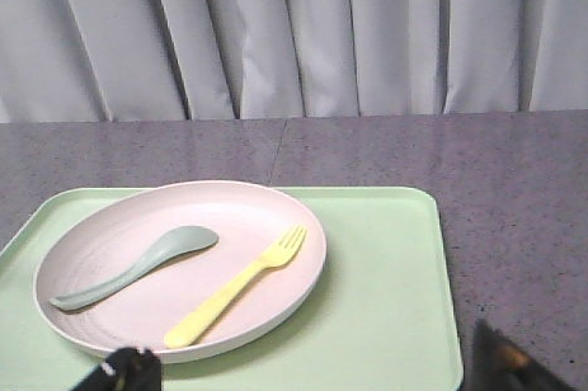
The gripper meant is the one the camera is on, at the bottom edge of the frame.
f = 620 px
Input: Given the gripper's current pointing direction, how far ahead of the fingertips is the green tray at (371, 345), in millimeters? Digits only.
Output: 277
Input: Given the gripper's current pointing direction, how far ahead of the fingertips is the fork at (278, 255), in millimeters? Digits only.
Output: 375
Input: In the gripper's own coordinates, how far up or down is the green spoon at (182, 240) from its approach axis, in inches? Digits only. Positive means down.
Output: 5.3
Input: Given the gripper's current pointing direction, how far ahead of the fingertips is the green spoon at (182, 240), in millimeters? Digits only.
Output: 389
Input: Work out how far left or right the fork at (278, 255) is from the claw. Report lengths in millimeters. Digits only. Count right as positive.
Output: -22
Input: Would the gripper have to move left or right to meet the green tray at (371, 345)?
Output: right
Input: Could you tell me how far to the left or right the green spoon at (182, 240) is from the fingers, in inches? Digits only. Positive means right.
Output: -4.1
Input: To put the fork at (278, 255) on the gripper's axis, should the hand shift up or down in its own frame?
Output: down
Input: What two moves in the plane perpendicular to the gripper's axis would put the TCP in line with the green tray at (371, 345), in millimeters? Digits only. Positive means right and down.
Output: (46, 165)
